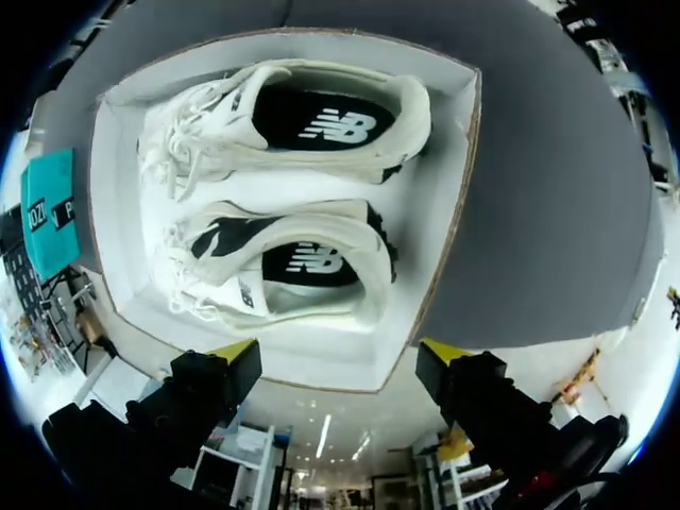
[INFO] depth at the surface at <456, 321>: 11.0 inches.
[INFO] depth at the surface at <272, 239>: 6.0 inches.
[INFO] depth at the surface at <329, 316>: 7.0 inches.
